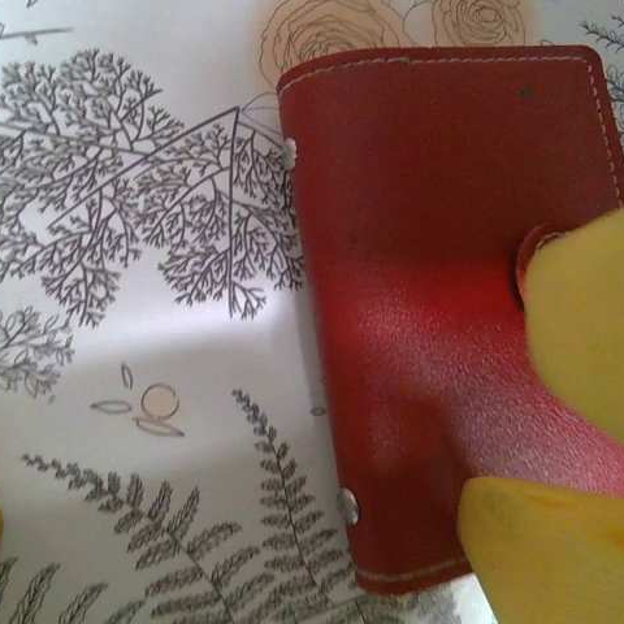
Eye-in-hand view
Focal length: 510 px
Please find the distance between the red folding wallet and the gripper's fingertips. I need it in cm. Round it. Looks like 8 cm.
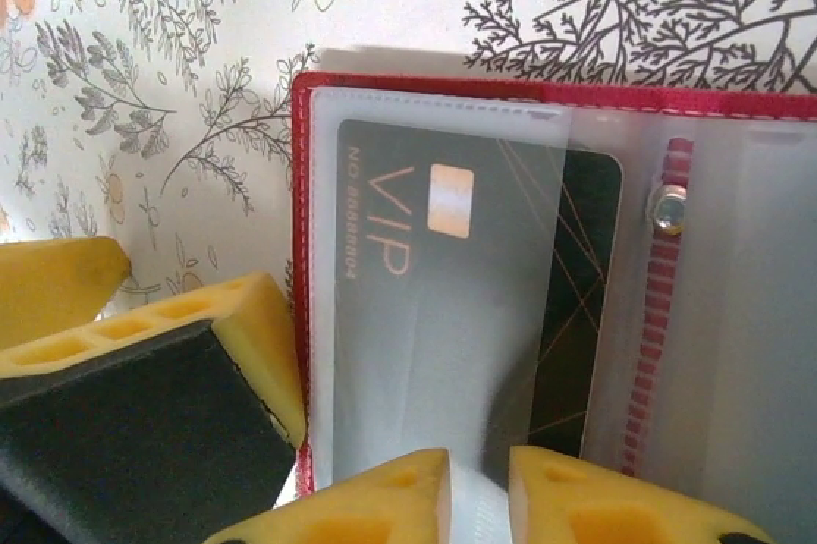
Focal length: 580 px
Please find the distance between the black VIP card at [471, 280] and the gripper's fingertips. I need it in cm. Round it. Looks like 3 cm.
